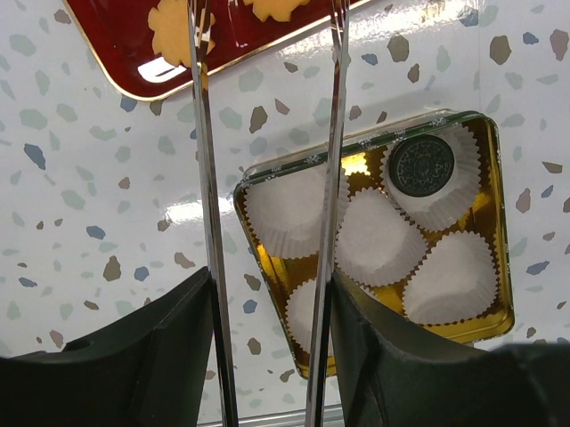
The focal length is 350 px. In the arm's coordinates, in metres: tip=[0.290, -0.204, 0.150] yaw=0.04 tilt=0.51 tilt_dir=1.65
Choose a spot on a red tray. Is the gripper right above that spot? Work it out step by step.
Red tray: at (113, 26)
Going straight down, the gripper lands at: (280, 202)
Gap right in the picture ≈ -0.114 m
Gap up in the picture ≈ 0.118 m
Picture right, in the arm's axes = (cos(yaw), sin(yaw)) = (cos(0.04), sin(0.04)) = (0.999, 0.040)
Picture up, in the arm's axes = (-sin(yaw), cos(yaw)) = (-0.040, 0.999)
Move = gap right * picture right + gap up * picture up = -0.114 * (0.999, 0.040) + 0.118 * (-0.040, 0.999) = (-0.119, 0.113) m
Target = tip + move = (0.290, -0.204) + (-0.119, 0.113) = (0.171, -0.091) m
Distance to move = sqrt((-0.119)^2 + 0.113^2) = 0.164 m
Lined up (within 0.02 m)? 0.164 >= 0.02, so no
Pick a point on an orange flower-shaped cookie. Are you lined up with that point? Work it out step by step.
Orange flower-shaped cookie: at (166, 20)
Going straight down, the gripper lands at: (280, 202)
Gap right in the picture ≈ -0.072 m
Gap up in the picture ≈ 0.119 m
Picture right, in the arm's axes = (cos(yaw), sin(yaw)) = (cos(0.04), sin(0.04)) = (0.999, 0.040)
Picture up, in the arm's axes = (-sin(yaw), cos(yaw)) = (-0.040, 0.999)
Move = gap right * picture right + gap up * picture up = -0.072 * (0.999, 0.040) + 0.119 * (-0.040, 0.999) = (-0.077, 0.116) m
Target = tip + move = (0.290, -0.204) + (-0.077, 0.116) = (0.213, -0.088) m
Distance to move = sqrt((-0.077)^2 + 0.116^2) = 0.139 m
Lined up (within 0.02 m)? 0.139 >= 0.02, so no
